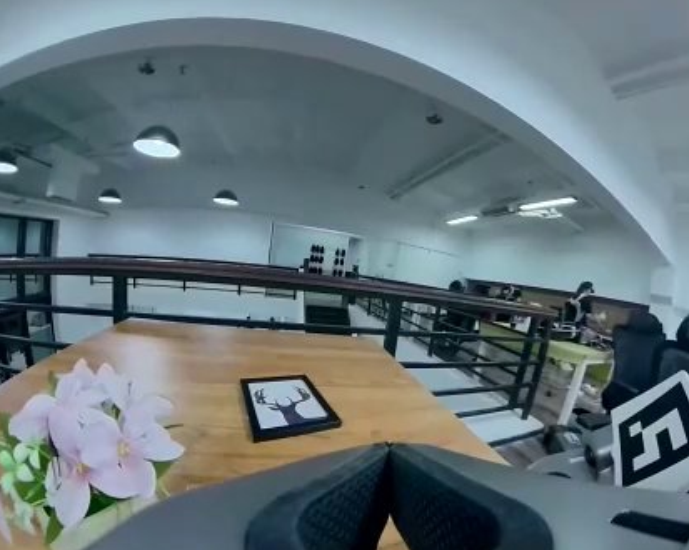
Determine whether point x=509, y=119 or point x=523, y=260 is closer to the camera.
Point x=509, y=119.
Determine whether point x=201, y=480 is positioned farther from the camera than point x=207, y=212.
No.
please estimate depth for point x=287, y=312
5.49 metres.
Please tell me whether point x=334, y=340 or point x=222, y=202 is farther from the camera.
Point x=222, y=202.
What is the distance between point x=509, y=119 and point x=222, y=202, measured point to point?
5.53 metres.
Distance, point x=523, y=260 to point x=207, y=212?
7.29 metres.
